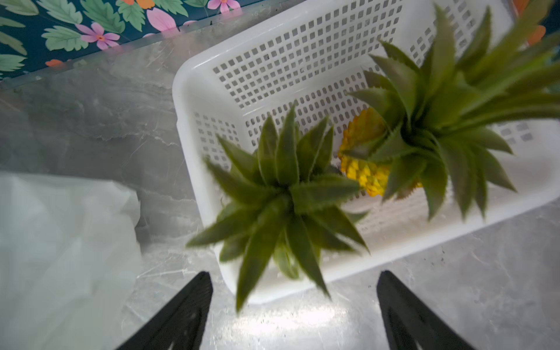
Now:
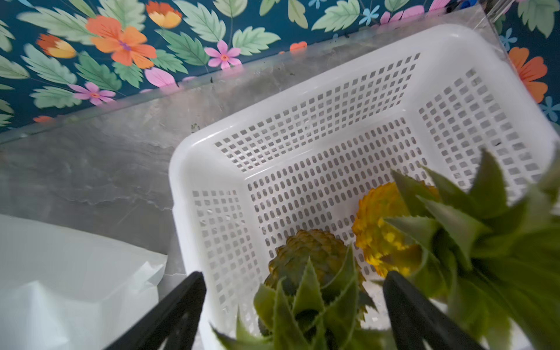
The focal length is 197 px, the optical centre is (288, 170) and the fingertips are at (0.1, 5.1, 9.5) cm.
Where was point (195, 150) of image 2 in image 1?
[195, 74]
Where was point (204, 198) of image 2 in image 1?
[204, 121]
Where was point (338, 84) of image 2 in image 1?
[328, 10]
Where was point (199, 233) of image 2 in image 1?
[200, 146]
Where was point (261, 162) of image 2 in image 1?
[258, 98]
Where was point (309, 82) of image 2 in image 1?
[300, 6]
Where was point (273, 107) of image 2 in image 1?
[266, 32]
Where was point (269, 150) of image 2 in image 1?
[264, 85]
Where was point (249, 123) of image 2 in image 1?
[244, 48]
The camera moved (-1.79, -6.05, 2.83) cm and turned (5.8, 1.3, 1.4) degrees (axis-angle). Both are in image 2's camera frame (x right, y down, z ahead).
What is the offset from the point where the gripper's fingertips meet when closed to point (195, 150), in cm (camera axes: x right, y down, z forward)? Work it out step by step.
In image 1: (195, 74)
Lens distortion: small, but non-square pixels can throw off triangulation
Estimated depth ≈ 21.5 cm
Right of the camera ≈ -10.2 cm
Down from the camera ≈ -2.0 cm
Offset = (right, down, depth) - fingertips = (-10.2, -2.0, 21.5) - (0.1, 5.1, 9.5) = (-10.3, -7.1, 12.0) cm
If I closed now, would that point be between the fingertips? no
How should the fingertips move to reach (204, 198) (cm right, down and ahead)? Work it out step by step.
In image 1: (204, 121)
Lens distortion: small, but non-square pixels can throw off triangulation
Estimated depth ≈ 22.2 cm
Right of the camera ≈ -9.6 cm
Down from the camera ≈ 2.9 cm
Offset = (right, down, depth) - fingertips = (-9.6, 2.9, 22.2) - (0.1, 5.1, 9.5) = (-9.7, -2.2, 12.7) cm
If I closed now, would that point be between the fingertips? no
